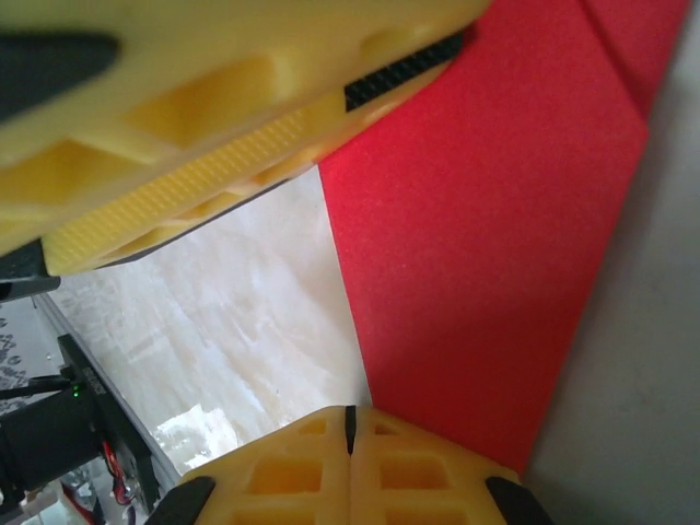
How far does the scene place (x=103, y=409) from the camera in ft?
1.067

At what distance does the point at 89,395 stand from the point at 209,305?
0.280 metres

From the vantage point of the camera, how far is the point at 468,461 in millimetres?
67

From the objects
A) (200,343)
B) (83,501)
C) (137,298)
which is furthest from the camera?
(83,501)

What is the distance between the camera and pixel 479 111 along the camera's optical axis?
0.054 meters

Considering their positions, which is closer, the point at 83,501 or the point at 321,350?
the point at 321,350

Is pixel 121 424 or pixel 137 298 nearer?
pixel 137 298

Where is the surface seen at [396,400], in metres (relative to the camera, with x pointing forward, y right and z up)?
(0.082, 0.009, -0.026)

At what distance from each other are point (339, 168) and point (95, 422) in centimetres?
35.8

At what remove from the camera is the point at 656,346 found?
0.049 metres

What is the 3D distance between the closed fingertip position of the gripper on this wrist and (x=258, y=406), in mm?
51

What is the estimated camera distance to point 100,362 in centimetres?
32.6

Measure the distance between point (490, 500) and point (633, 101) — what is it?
0.051 metres

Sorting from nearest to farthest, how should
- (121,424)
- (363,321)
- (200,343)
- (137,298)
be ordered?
(363,321), (200,343), (137,298), (121,424)

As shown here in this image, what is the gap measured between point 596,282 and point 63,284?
1.300 ft

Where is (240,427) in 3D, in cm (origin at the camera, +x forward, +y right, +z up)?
(15.1, -3.9, -5.6)

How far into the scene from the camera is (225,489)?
6.1 cm

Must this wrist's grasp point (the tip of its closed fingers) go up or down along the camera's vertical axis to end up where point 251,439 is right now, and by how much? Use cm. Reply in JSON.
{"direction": "down", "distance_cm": 2.3}

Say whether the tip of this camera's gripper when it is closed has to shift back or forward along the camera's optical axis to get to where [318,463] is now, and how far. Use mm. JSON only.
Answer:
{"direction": "back", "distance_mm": 24}

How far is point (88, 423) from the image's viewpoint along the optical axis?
0.336 m

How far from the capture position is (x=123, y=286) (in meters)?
0.211

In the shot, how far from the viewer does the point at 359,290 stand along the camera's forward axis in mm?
81

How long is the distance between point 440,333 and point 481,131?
32mm

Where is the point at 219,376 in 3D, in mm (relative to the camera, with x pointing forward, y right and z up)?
(151, -46, -39)

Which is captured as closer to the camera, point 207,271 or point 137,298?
point 207,271

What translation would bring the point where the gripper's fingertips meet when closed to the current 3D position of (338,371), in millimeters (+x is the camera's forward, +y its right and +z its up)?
(3, -3, 12)
